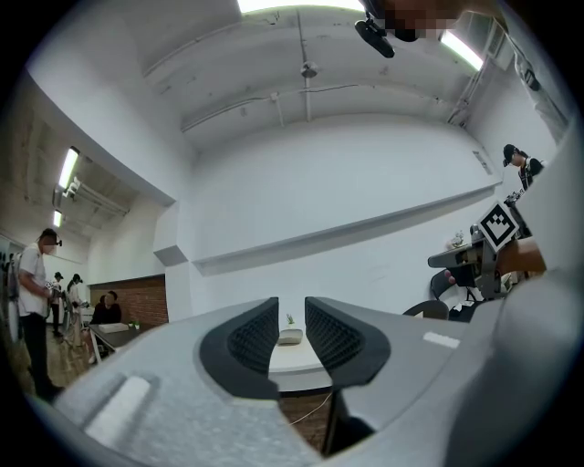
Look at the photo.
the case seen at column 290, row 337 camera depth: 0.75 m
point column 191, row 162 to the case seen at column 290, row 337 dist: 2.33 m
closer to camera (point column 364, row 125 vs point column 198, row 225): point column 198, row 225
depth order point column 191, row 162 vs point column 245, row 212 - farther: point column 191, row 162
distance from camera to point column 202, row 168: 1.64 m
